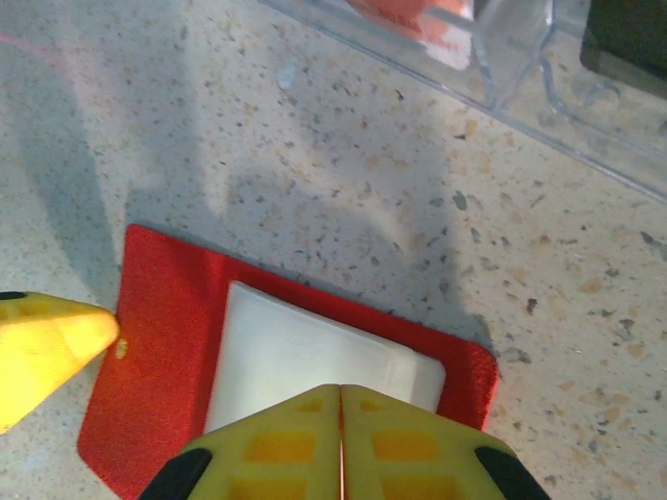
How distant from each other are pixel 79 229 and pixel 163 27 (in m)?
0.11

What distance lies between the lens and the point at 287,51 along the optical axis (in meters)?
0.13

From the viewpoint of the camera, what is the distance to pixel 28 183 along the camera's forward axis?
0.24m

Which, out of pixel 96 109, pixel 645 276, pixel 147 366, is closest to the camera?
pixel 645 276

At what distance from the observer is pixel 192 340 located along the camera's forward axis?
0.497ft

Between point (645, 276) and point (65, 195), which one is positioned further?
point (65, 195)

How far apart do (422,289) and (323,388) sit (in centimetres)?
3.6

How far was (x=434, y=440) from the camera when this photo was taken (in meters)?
0.07

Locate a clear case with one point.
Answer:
(521,83)

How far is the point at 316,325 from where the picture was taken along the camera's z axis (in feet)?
0.38

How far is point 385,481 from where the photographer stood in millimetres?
57

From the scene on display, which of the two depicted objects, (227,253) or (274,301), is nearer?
(274,301)

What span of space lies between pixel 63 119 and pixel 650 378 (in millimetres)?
274

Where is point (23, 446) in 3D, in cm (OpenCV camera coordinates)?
(-18.1, 11.2, 23.5)

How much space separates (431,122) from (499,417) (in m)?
0.07

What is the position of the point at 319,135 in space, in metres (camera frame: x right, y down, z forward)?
(-0.005, -0.036, 0.125)

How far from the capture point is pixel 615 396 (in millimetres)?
82

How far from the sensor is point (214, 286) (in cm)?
14.6
